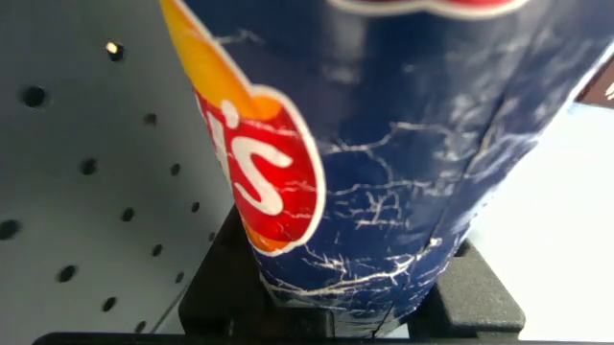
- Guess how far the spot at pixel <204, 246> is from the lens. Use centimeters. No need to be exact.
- Its depth is about 16 cm.
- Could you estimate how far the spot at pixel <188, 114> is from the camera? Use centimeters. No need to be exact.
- The depth is 12 cm.
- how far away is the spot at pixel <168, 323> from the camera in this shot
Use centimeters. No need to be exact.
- I'd estimate 15 cm.
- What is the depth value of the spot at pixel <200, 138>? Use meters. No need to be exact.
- 0.13 m, roughly.
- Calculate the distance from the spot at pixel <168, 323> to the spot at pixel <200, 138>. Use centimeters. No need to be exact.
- Somewhere around 9 cm.
